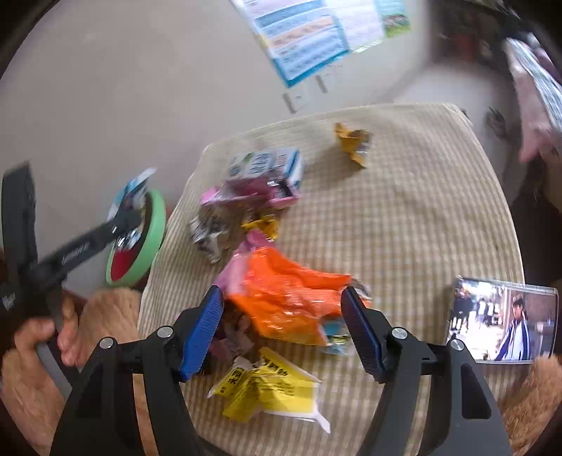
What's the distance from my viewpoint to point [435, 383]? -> Its depth is about 5.2 cm.
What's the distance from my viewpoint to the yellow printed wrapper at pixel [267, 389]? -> Its depth is about 13.5 cm.
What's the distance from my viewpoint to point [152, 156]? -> Its depth is about 49.1 cm.
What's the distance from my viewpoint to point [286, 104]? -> Its depth is about 64.9 cm.
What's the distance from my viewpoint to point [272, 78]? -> Its depth is about 56.1 cm.
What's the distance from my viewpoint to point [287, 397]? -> Its depth is about 12.9 cm.
